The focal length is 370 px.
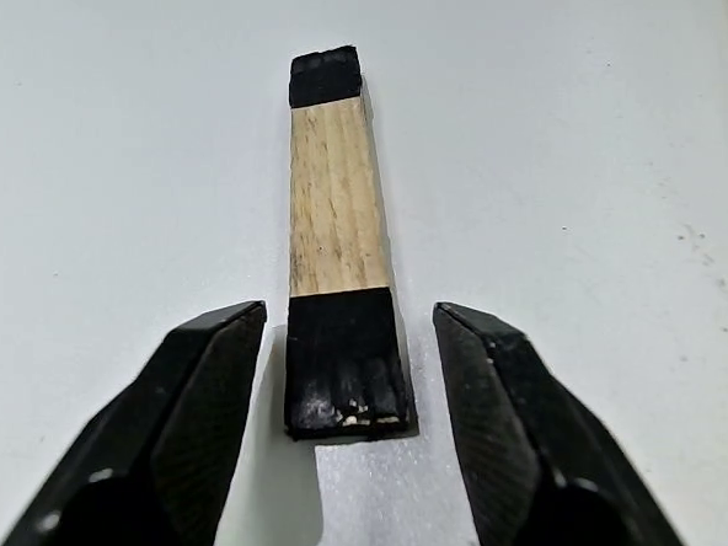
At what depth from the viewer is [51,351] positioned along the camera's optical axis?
0.394ft

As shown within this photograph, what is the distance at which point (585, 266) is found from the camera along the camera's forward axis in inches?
4.36

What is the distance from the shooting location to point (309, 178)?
121 millimetres

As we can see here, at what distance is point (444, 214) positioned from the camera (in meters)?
0.128

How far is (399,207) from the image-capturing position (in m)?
0.132

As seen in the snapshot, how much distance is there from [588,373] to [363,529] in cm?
6.9

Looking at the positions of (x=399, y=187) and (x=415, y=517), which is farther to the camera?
(x=399, y=187)

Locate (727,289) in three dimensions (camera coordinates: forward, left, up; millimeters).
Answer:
(104, -100, -5)

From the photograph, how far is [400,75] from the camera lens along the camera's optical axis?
166 mm

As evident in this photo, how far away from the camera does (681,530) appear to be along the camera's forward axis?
7.9 cm

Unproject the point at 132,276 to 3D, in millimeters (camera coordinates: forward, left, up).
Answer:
(130, 82, -1)

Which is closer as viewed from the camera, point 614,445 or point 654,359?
point 614,445

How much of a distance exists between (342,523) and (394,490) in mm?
14

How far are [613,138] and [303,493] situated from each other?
15.1 centimetres

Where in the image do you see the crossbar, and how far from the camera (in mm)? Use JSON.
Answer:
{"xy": [330, 202], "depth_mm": 116}

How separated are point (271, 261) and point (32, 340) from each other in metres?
0.085

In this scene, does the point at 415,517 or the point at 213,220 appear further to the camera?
the point at 213,220

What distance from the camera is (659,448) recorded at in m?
0.088
